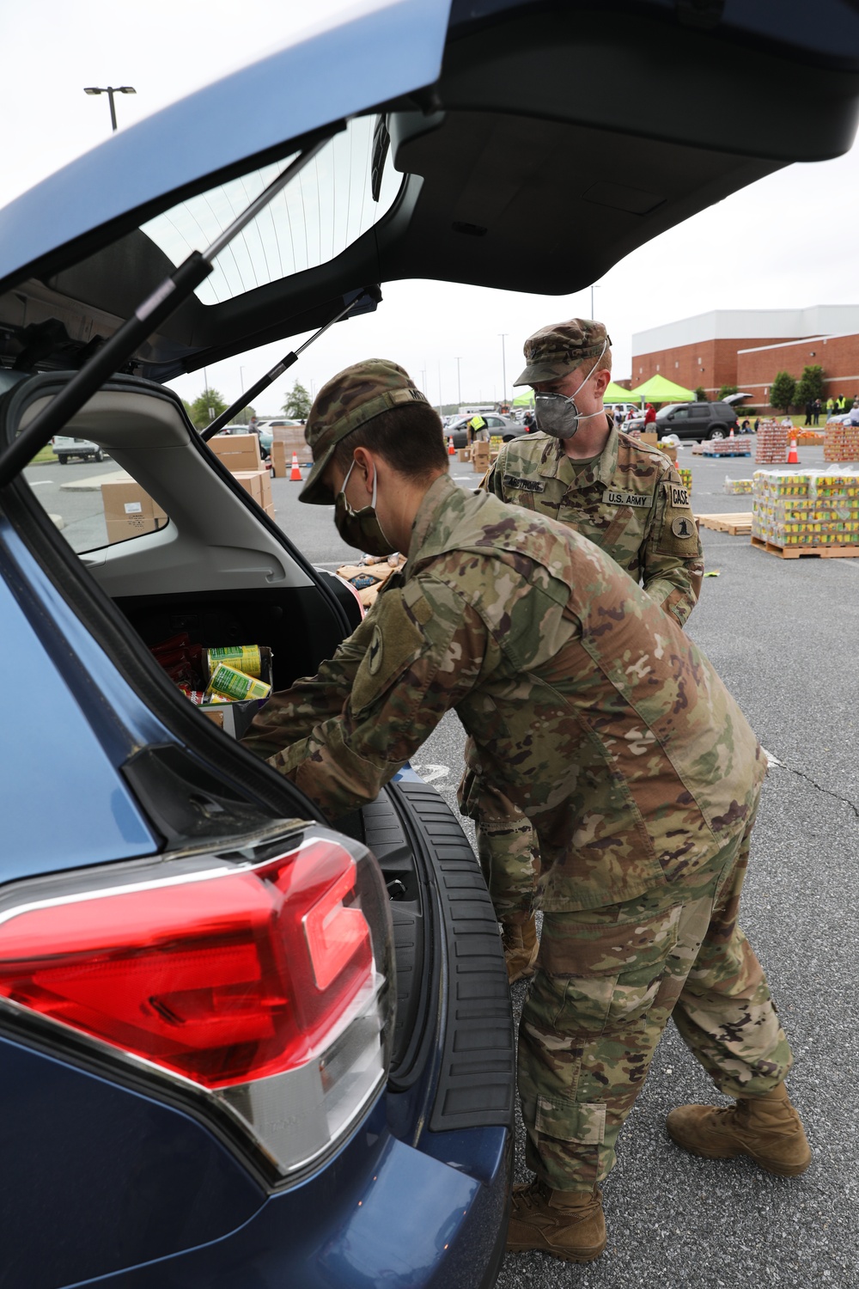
Figure out whether the tan combat boot at (746, 1132) or the camouflage patrol cap at (350, 414) is nearer the camera. Return JSON.
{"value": "camouflage patrol cap"}

Please give distance of the camouflage trousers at (632, 1010) from the tan combat boot at (746, 1132). Give it in meters. Return JSON.
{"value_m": 0.60}

What's the end-to-end length of the camouflage patrol cap at (350, 414) in meters? Return JSON.
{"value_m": 0.33}

